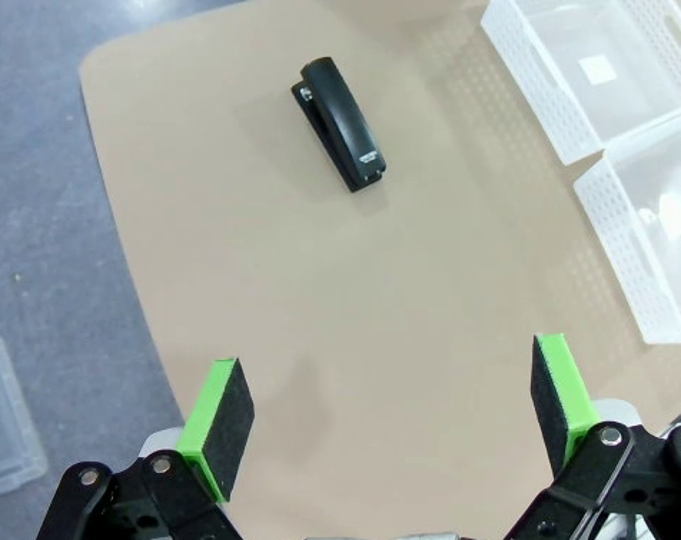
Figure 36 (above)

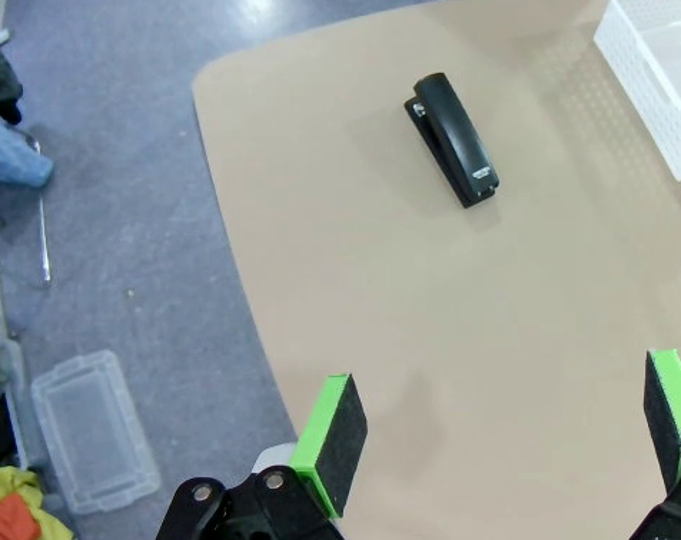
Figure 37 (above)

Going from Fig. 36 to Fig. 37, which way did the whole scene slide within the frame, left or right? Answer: right
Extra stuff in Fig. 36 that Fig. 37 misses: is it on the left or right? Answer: right
